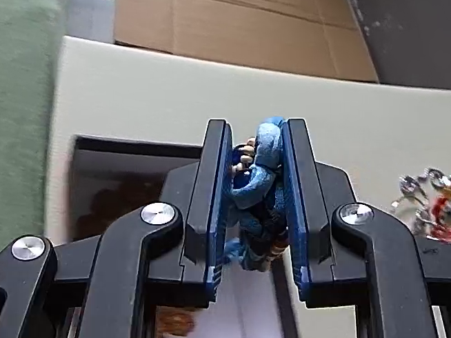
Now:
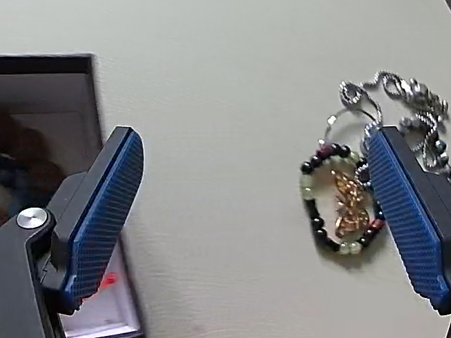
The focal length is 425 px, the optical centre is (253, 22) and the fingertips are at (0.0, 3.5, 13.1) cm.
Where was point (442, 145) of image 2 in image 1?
out of view
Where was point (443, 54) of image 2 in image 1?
out of view
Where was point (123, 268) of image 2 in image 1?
[271, 296]
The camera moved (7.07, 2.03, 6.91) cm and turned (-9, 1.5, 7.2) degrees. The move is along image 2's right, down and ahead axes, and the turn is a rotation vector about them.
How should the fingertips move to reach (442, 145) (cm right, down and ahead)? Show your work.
Match in image 1: out of view, so can't triangulate
Depth ≈ 27.3 cm
Right of the camera ≈ 13.5 cm
Down from the camera ≈ 8.8 cm
Offset = (right, down, depth) − fingertips = (13.5, 8.8, 27.3) − (0.0, 3.5, 13.1) = (13.5, 5.3, 14.2) cm
Would the fingertips close on that exact spot? no
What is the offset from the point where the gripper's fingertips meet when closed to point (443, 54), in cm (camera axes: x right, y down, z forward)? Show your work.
Match in image 1: out of view, so can't triangulate
Depth ≈ 33.9 cm
Right of the camera ≈ 16.3 cm
Down from the camera ≈ 2.7 cm
Offset = (right, down, depth) − fingertips = (16.3, 2.7, 33.9) − (0.0, 3.5, 13.1) = (16.3, -0.8, 20.8) cm
Would the fingertips close on that exact spot? no
